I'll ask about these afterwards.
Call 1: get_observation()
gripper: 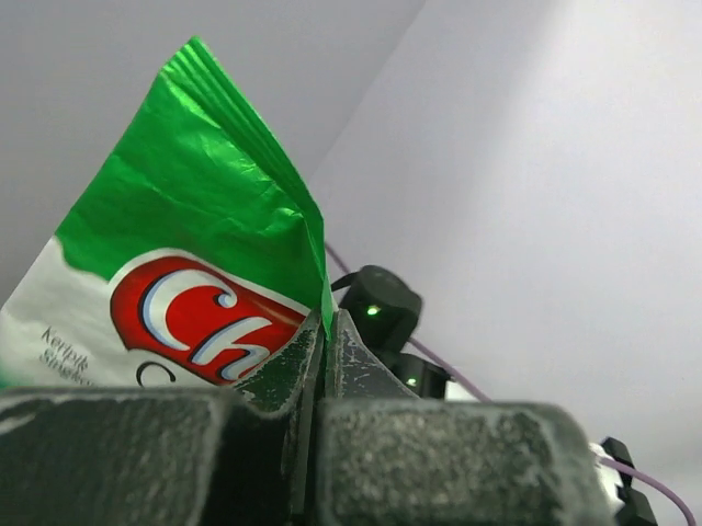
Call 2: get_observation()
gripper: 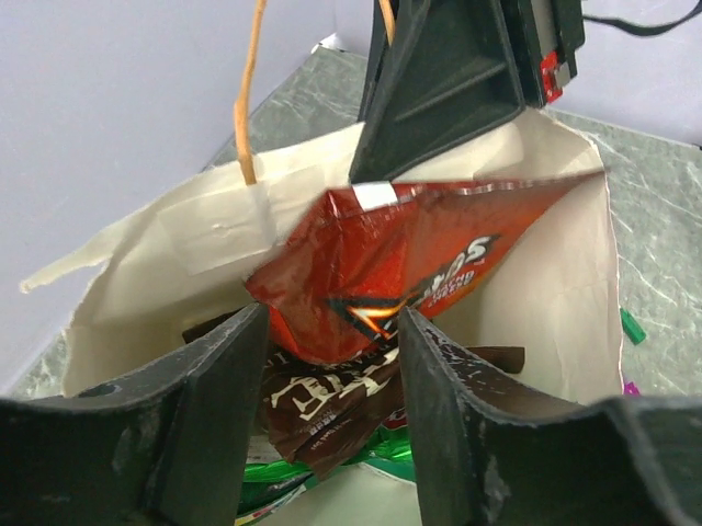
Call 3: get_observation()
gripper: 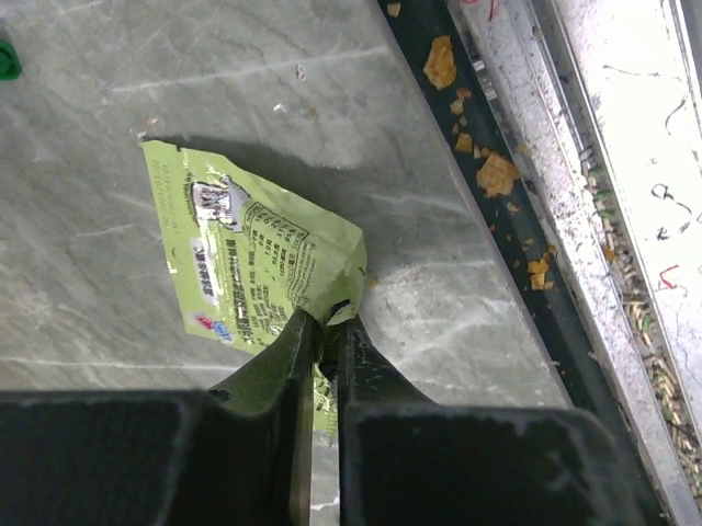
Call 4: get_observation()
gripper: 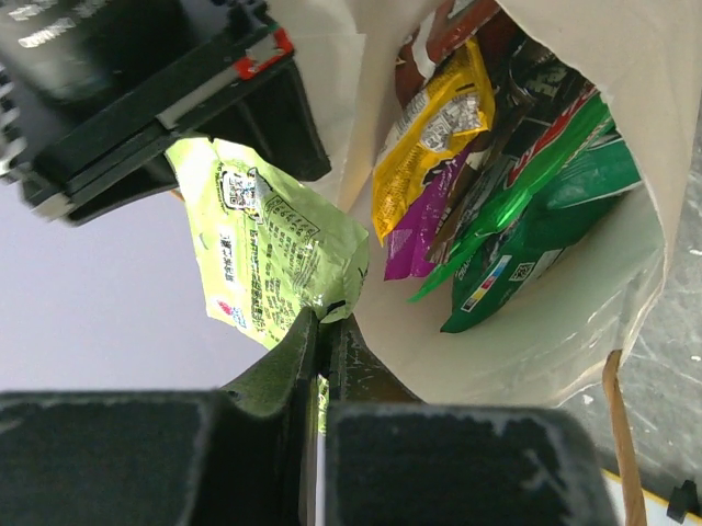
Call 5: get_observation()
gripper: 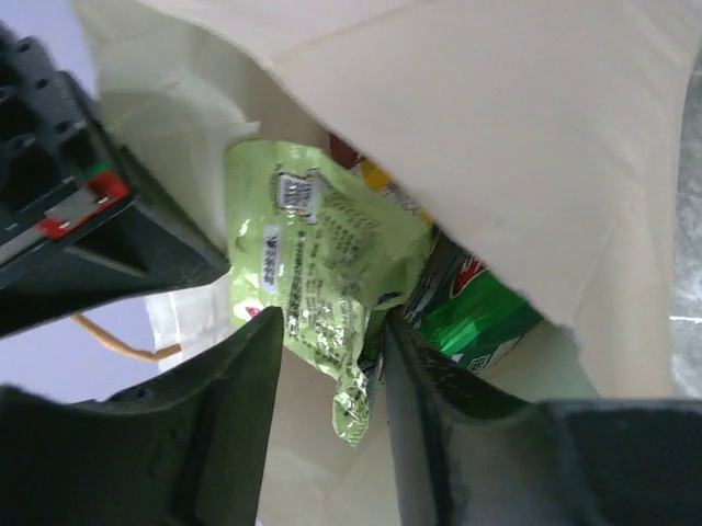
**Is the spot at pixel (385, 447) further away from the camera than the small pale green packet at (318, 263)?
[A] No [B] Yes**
B

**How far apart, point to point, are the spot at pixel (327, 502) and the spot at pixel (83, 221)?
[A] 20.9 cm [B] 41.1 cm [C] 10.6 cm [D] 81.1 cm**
A

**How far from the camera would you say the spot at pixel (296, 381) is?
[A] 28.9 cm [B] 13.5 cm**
A

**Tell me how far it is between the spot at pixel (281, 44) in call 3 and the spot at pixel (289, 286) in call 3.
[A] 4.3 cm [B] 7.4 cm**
B

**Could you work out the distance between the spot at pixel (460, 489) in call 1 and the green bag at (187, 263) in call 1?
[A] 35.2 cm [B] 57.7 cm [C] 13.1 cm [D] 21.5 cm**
C

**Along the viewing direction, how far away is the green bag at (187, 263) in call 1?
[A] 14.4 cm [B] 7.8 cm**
A

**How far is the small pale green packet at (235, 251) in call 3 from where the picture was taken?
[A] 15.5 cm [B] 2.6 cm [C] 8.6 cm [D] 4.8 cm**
A

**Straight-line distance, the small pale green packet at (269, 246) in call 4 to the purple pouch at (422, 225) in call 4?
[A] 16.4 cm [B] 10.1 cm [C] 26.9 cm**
A

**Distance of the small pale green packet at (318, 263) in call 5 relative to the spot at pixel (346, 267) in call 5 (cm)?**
1.1 cm

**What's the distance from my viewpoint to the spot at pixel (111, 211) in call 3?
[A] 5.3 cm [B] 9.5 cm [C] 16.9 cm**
C

